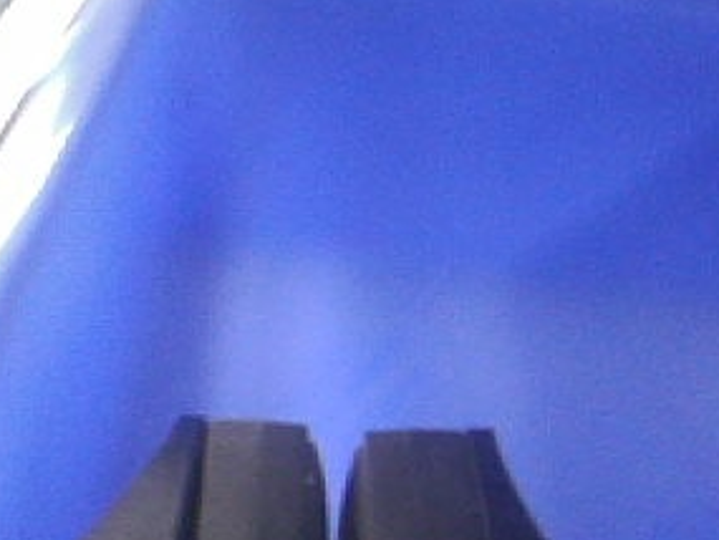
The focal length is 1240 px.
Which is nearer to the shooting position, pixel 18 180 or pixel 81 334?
pixel 18 180

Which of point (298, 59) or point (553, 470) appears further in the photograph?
point (298, 59)

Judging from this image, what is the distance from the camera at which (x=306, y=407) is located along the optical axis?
54.7cm

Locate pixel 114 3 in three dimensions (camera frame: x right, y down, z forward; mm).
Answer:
(-93, -101, 464)

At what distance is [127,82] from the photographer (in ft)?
1.485

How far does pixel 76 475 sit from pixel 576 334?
0.993ft

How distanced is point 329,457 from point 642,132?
0.768 ft

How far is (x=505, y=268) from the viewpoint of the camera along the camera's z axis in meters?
0.656

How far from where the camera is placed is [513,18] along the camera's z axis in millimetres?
597

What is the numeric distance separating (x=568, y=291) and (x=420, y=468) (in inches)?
22.20

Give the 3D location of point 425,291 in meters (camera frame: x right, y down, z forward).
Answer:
(0.034, 0.011, 0.642)

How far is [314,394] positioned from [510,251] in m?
0.152

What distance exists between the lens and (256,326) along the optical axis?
0.593 m

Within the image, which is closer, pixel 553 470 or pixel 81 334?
pixel 81 334

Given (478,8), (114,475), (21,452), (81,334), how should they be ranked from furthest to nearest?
(478,8), (114,475), (81,334), (21,452)

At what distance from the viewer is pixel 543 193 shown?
63.6 centimetres

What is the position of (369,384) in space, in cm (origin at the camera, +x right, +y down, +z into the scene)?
(0.4, 5.2, 56.8)

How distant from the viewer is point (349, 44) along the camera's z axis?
0.600 meters

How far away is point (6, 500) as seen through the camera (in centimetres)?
30.3

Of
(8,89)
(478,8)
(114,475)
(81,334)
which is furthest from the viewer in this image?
(8,89)

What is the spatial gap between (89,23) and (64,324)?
0.127 meters

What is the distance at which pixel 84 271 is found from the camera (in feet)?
1.300

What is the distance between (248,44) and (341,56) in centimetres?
4.6
